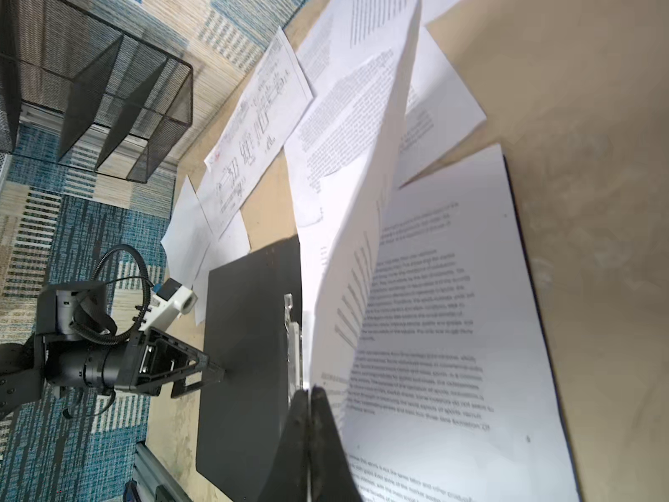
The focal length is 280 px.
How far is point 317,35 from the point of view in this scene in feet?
1.274

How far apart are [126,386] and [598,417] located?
0.387 m

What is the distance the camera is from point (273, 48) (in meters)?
0.475

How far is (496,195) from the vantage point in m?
0.206

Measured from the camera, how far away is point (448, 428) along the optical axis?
20.4cm

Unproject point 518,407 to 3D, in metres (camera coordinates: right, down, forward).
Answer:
(0.109, 0.087, 0.181)

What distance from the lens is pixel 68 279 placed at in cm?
64.2

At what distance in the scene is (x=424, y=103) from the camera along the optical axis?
0.256m

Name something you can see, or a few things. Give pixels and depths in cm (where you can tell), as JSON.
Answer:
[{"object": "white file", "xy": [363, 216]}, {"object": "printed file", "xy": [433, 325], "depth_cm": 22.1}]

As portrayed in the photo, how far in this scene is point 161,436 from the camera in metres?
0.579

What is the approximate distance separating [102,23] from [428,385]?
0.705m

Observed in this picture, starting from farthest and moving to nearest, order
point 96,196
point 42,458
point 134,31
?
1. point 96,196
2. point 42,458
3. point 134,31

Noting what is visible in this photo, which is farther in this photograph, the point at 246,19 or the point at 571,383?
the point at 246,19

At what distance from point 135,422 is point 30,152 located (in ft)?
2.277

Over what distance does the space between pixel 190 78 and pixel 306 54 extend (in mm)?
271

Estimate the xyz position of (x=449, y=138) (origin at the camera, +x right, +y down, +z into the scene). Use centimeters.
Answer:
(9.1, -8.5, 23.5)

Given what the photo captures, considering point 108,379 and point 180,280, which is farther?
point 180,280

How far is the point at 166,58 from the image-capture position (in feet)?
1.604
